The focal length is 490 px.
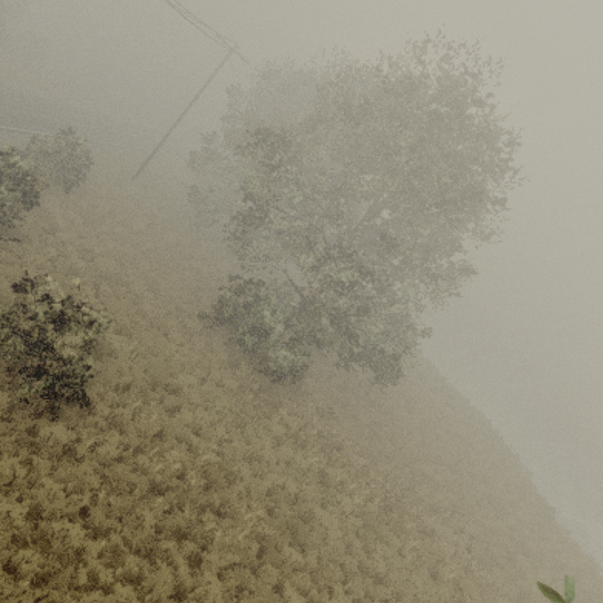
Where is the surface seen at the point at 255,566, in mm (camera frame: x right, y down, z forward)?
(-1065, 6155, 11840)

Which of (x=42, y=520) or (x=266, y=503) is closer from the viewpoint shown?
(x=42, y=520)

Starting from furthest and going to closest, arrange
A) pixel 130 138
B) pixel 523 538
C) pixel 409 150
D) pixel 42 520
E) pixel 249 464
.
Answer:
pixel 130 138 > pixel 523 538 > pixel 409 150 > pixel 249 464 > pixel 42 520

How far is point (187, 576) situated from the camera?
10.3 m

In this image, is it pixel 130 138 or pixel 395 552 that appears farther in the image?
pixel 130 138

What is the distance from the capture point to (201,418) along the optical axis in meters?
15.8

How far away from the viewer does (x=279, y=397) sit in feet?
63.9

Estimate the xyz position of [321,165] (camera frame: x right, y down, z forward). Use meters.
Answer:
(0.97, -6.45, 23.00)

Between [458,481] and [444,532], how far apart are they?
5.53 meters

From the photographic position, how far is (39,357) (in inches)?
428

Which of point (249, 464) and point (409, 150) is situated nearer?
point (249, 464)

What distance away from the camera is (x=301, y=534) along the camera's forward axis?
13171mm

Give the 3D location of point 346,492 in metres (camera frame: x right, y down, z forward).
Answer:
(1.52, 6.37, 16.85)

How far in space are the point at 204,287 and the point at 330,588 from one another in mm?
16055

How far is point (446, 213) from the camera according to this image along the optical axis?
62.1ft

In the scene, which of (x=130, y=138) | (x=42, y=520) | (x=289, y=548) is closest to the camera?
(x=42, y=520)

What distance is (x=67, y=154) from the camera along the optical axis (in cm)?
2457

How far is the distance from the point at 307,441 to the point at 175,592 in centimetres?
848
